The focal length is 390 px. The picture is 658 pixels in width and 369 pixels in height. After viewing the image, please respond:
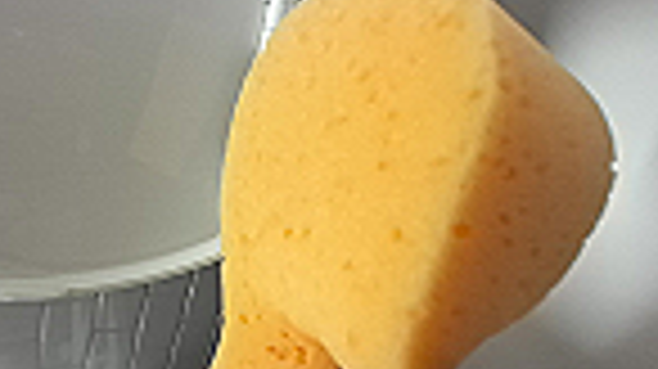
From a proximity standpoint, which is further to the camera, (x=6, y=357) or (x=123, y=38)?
(x=6, y=357)

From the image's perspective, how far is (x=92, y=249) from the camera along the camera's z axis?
32.0cm

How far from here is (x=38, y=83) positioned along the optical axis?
0.892ft

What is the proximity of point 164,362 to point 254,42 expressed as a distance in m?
0.763

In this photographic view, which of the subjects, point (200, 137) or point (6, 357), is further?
point (6, 357)

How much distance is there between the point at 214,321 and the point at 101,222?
1.924 ft

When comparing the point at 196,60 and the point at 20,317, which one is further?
the point at 20,317

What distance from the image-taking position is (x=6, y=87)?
265 mm

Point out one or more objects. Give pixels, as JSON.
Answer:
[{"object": "sponge", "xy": [398, 195]}]

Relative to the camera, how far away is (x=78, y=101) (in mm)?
286

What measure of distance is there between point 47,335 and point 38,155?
1.724ft

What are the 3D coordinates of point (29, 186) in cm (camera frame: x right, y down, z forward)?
(-22.8, 0.2, 29.0)

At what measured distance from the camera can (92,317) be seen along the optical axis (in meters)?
0.675

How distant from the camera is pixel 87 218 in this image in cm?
31.3

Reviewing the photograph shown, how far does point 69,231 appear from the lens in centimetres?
31.0

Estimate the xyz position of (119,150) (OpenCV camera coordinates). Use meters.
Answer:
(-0.168, -0.027, 0.309)

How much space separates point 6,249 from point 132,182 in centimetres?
10.7

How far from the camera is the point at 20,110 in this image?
0.273 meters
